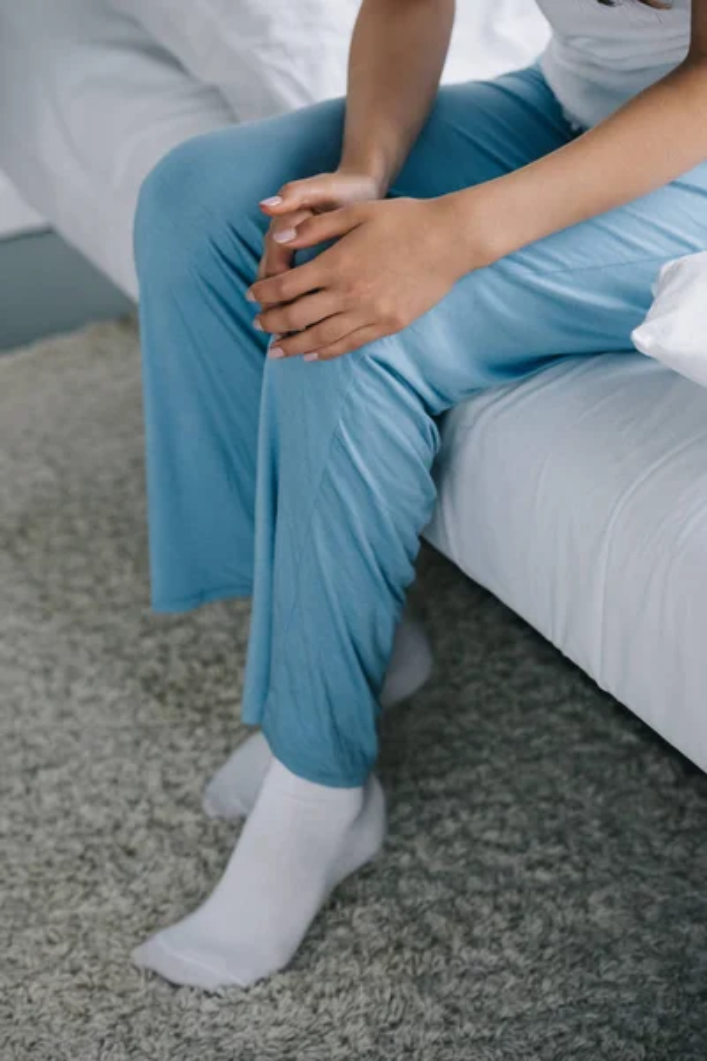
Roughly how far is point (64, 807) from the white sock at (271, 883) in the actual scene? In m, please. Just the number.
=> 0.245
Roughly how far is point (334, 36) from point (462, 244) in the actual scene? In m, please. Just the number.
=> 0.521
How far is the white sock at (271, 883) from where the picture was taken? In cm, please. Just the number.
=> 154.6
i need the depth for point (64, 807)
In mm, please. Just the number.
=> 1704
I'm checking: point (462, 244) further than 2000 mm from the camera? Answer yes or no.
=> no
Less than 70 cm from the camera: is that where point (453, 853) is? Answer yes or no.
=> no
